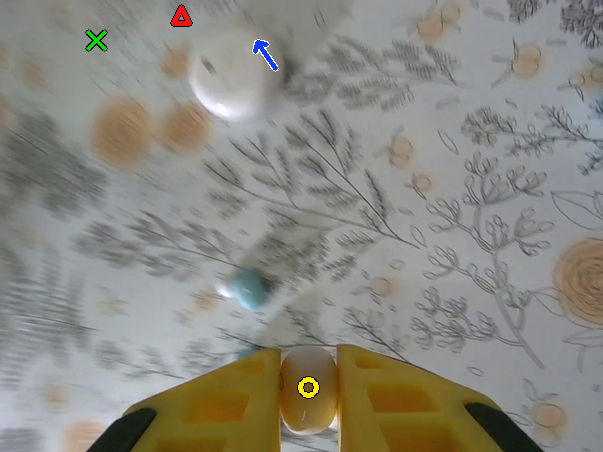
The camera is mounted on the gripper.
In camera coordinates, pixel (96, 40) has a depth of 222 mm.
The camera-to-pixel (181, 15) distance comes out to 209 mm.
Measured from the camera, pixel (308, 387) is 80 mm away.
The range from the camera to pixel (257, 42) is 176 mm.
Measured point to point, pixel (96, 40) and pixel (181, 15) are 58 mm apart.
